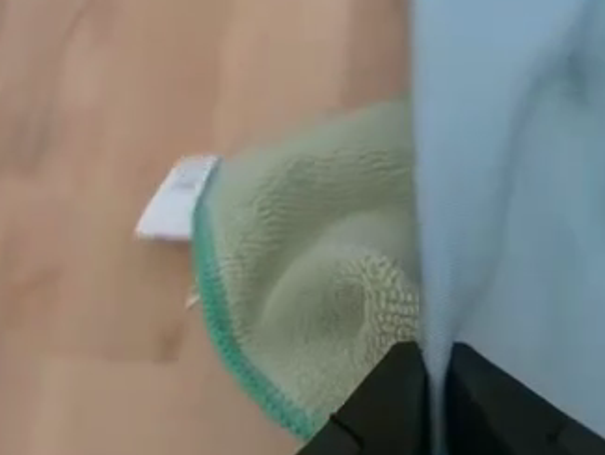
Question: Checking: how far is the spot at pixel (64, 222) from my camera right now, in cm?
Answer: The depth is 22.7 centimetres.

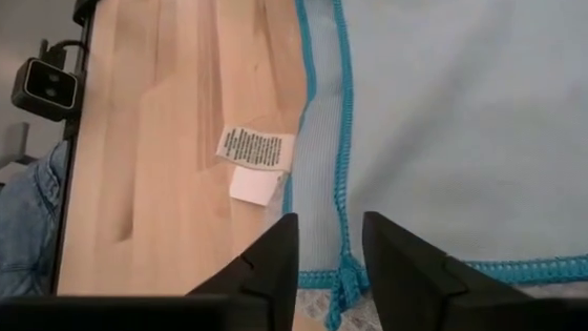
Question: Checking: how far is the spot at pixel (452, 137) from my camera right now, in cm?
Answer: The depth is 16.2 centimetres.

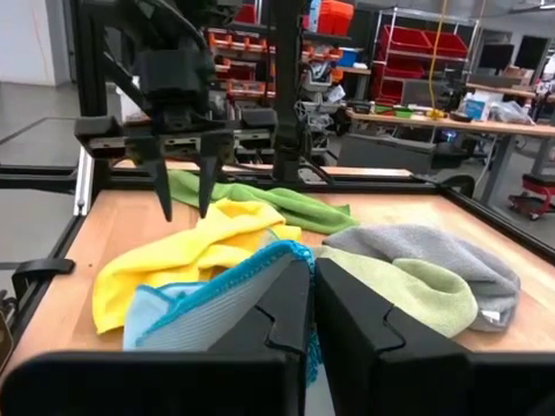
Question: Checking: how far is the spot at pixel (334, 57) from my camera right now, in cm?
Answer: The depth is 233.3 centimetres.

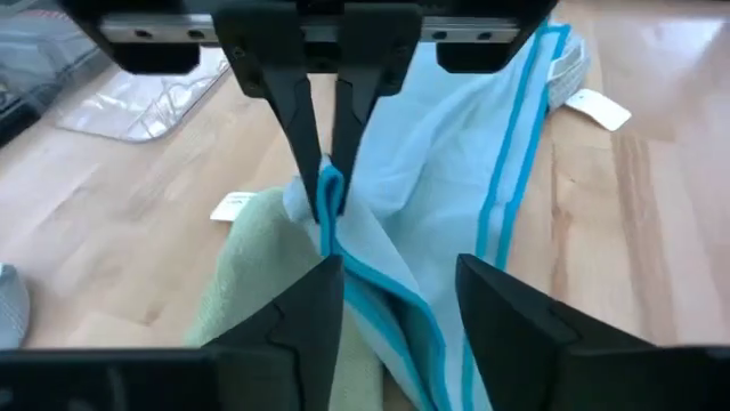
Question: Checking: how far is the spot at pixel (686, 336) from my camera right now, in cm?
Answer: The depth is 20.6 centimetres.

